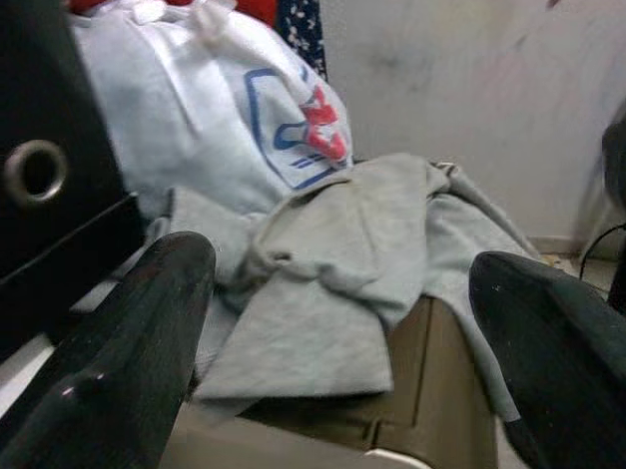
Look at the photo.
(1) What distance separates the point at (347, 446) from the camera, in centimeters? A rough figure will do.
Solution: Approximately 18 centimeters
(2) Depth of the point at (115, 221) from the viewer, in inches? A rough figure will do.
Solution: Approximately 9 inches
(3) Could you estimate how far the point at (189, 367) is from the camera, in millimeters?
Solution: Approximately 85 millimeters
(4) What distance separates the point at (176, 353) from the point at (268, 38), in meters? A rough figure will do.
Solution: Approximately 0.29 meters
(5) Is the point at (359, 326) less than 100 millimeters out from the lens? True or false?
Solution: False
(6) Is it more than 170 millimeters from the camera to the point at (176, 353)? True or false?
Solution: False
